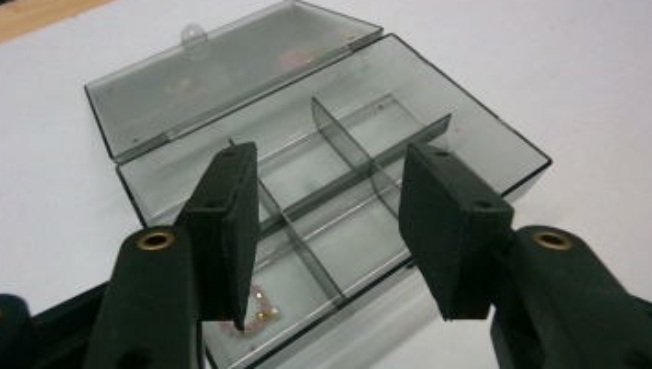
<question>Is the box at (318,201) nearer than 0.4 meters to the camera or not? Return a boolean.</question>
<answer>true</answer>
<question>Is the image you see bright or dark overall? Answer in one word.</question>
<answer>Bright</answer>
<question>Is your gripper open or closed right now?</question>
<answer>Your gripper is open, with a gap between its two fingers.</answer>
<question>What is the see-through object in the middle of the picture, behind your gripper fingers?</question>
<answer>A clear plastic divided box</answer>
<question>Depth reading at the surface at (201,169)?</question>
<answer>0.24 meters</answer>
